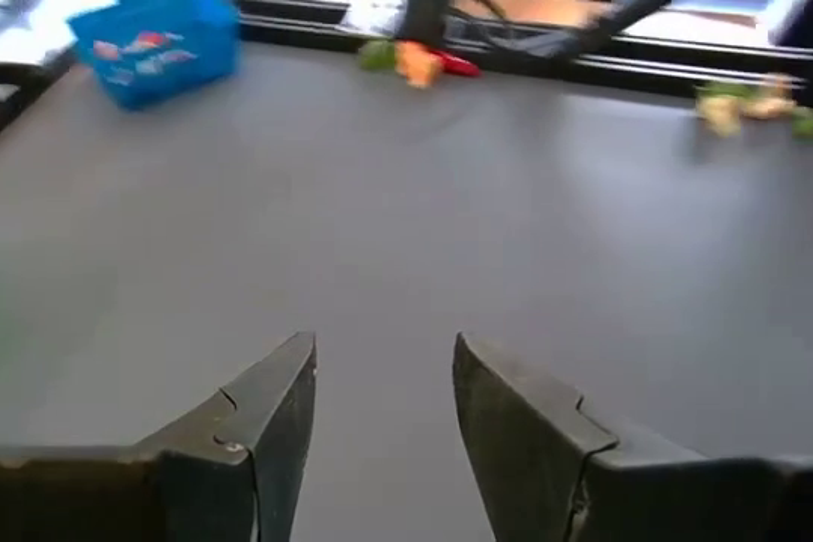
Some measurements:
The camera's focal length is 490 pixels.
Looking down the gripper's axis, the fingertips are behind the blue basket at (154, 48) by 395mm.
Pointing the fingers straight at the blue basket at (154, 48) calls for a shift of 182mm left and 100mm up.
